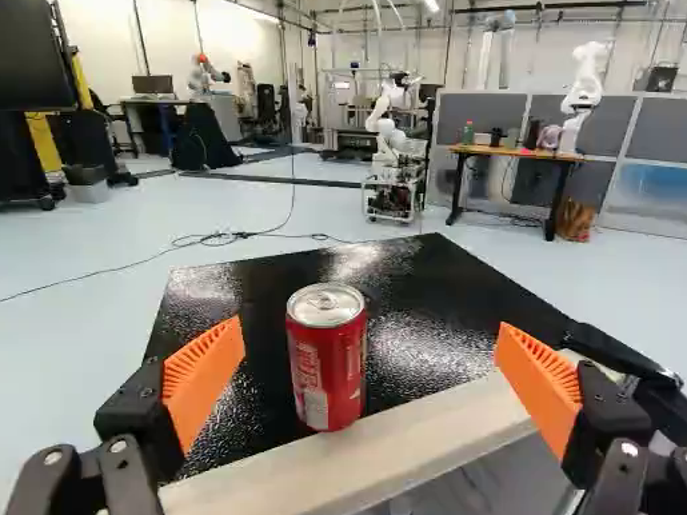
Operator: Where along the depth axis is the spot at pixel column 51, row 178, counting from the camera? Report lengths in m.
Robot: 3.948 metres
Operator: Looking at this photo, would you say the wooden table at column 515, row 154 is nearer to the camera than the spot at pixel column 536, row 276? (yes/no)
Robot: No
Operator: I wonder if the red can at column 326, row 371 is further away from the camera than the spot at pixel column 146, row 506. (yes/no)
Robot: Yes
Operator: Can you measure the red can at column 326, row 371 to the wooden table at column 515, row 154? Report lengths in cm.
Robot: 296.7 centimetres
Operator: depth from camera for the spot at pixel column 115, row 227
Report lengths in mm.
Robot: 2979 millimetres
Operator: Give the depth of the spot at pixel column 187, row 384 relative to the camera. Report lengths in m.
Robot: 0.132 metres
